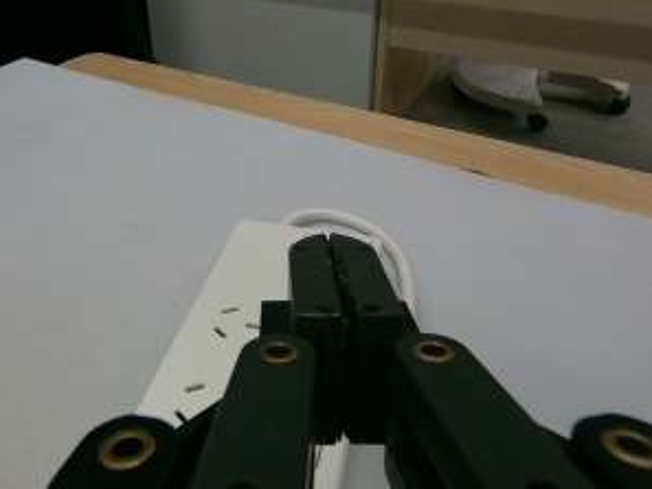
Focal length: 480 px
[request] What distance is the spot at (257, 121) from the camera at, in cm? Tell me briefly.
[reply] Around 42.5 cm.
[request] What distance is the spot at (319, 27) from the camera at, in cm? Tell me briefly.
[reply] Around 139.8 cm.
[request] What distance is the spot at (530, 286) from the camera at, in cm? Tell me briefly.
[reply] Around 27.5 cm.
